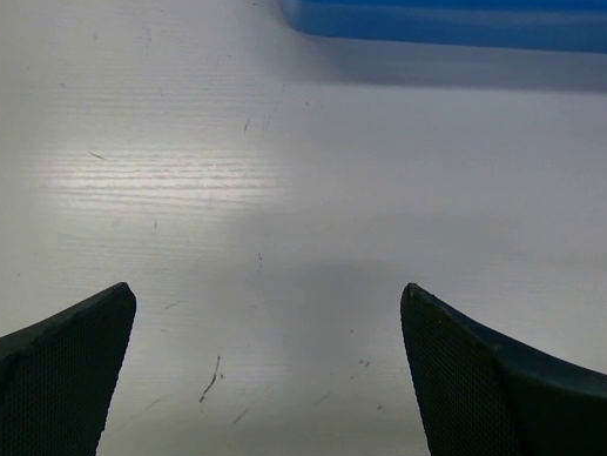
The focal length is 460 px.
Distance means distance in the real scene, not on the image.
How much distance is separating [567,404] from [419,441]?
0.358 meters

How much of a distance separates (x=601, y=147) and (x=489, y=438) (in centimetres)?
38.4

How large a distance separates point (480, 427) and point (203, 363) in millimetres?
294

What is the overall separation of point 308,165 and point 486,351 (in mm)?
278

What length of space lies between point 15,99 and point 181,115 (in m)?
0.120

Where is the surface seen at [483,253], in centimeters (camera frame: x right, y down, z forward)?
(14.5, 2.0, 37.8)

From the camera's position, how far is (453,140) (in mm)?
370

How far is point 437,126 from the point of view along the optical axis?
368mm

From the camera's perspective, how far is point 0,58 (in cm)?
32.4

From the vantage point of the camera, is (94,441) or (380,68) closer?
(94,441)

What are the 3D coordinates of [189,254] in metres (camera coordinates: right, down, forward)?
(-0.087, 0.020, 0.347)

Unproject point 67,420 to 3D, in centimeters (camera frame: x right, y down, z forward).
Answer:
(-5.3, 4.3, 10.0)

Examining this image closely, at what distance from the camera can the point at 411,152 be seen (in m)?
0.366

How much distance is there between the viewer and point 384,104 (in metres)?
0.362

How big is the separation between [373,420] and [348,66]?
0.281 m

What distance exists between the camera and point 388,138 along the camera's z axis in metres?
0.363

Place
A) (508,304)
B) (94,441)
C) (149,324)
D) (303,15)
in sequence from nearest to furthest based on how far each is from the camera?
(94,441) → (303,15) → (149,324) → (508,304)

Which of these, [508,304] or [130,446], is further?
[508,304]

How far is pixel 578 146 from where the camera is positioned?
0.385 meters

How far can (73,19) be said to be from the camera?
0.329 metres

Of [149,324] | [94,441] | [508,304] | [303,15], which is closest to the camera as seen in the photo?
[94,441]

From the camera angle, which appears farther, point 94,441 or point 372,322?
point 372,322

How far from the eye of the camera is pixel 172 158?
34.2cm
